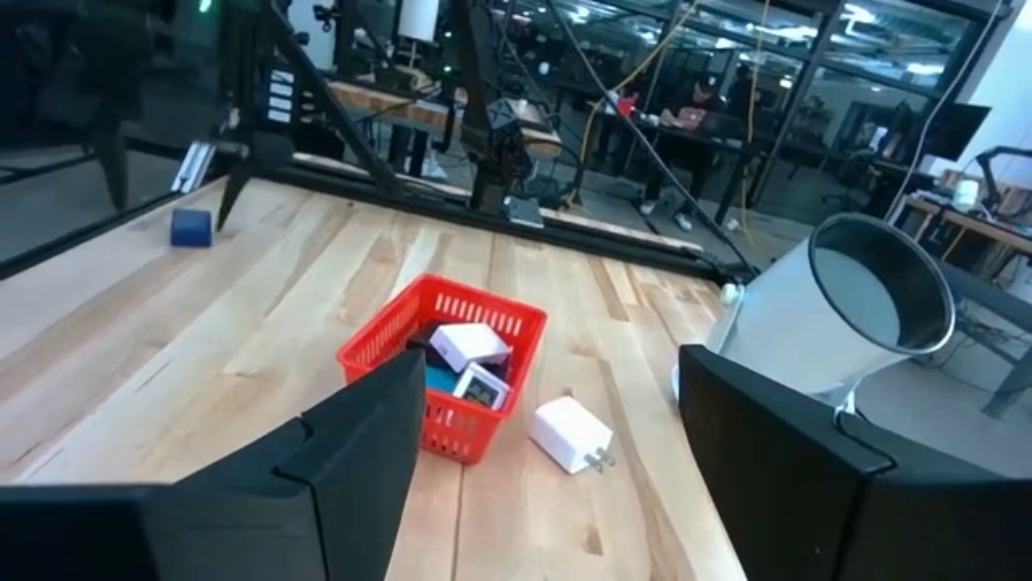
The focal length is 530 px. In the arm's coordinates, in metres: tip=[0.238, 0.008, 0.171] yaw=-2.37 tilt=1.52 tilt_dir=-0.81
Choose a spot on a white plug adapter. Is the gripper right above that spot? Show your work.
White plug adapter: at (571, 434)
Where the gripper would land: below the picture
Offset right in the picture ≈ 0.063 m
Offset up in the picture ≈ 0.193 m
Picture right, in the arm's axes = (cos(yaw), sin(yaw)) = (cos(-2.37), sin(-2.37)) = (-0.717, -0.697)
Picture up, in the arm's axes = (-sin(yaw), cos(yaw)) = (0.697, -0.717)
Move = offset right · picture right + offset up · picture up = 0.063 · (-0.717, -0.697) + 0.193 · (0.697, -0.717) = (0.089, -0.182) m
New position = tip + move = (0.238, 0.008) + (0.089, -0.182) = (0.327, -0.174) m
Distance to move = √(0.089² + (-0.182)²) = 0.203 m
Lined up (within 0.02 m)? 0.203 ≥ 0.02, so no
